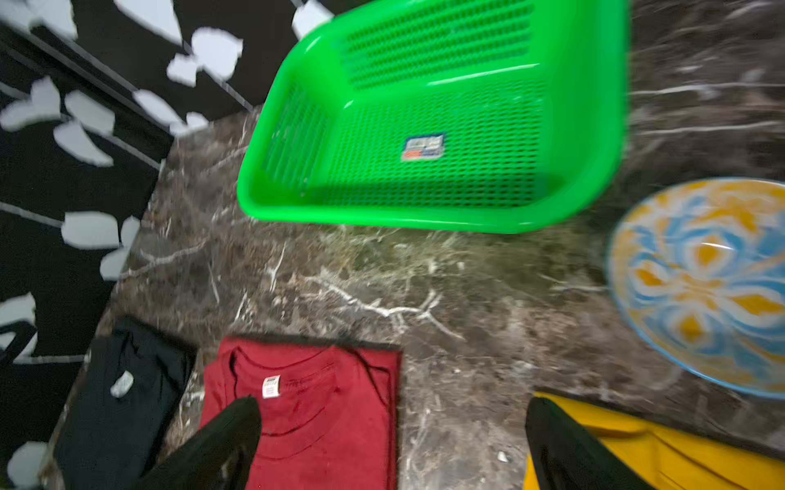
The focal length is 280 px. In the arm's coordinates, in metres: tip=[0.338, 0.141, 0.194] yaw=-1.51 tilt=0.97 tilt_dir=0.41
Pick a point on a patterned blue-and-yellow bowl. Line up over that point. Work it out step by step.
Patterned blue-and-yellow bowl: at (700, 289)
Where the gripper would land: (480, 393)
Gap right in the picture ≈ 0.163 m
Gap up in the picture ≈ 0.067 m
Picture right, in the arm's axes = (cos(yaw), sin(yaw)) = (cos(-1.51), sin(-1.51)) = (0.061, -0.998)
Picture up, in the arm's axes = (-sin(yaw), cos(yaw)) = (0.998, 0.061)
Move = gap right × picture right + gap up × picture up = 0.163 × (0.061, -0.998) + 0.067 × (0.998, 0.061) = (0.077, -0.159) m
Target = tip + move = (0.338, 0.141) + (0.077, -0.159) = (0.415, -0.018) m
Length of the move = √(0.077² + (-0.159)²) = 0.177 m
Lined up before the move (within 0.02 m)? 0.177 ≥ 0.02, so no
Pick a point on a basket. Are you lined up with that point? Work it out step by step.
Basket: at (425, 216)
Where the gripper would land: (480, 393)
Gap right in the picture ≈ -0.012 m
Gap up in the picture ≈ 0.121 m
Picture right, in the arm's axes = (cos(yaw), sin(yaw)) = (cos(-1.51), sin(-1.51)) = (0.061, -0.998)
Picture up, in the arm's axes = (-sin(yaw), cos(yaw)) = (0.998, 0.061)
Move = gap right × picture right + gap up × picture up = -0.012 × (0.061, -0.998) + 0.121 × (0.998, 0.061) = (0.120, 0.019) m
Target = tip + move = (0.338, 0.141) + (0.120, 0.019) = (0.458, 0.160) m
Length of the move = √(0.120² + 0.019²) = 0.121 m
Lined up (within 0.02 m)? 0.121 ≥ 0.02, so no
